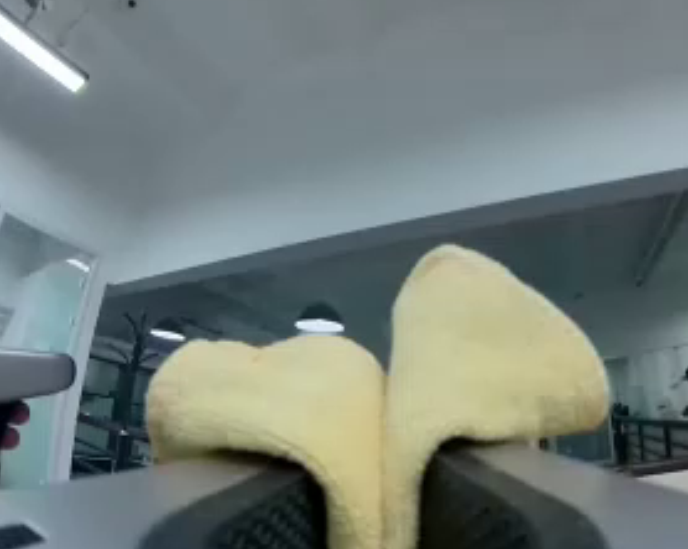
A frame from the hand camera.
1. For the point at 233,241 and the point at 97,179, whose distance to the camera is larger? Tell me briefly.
I think the point at 97,179.
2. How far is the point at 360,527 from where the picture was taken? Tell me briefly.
The point at 360,527 sits about 0.09 m away.
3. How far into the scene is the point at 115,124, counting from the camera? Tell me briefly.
About 2.94 m.
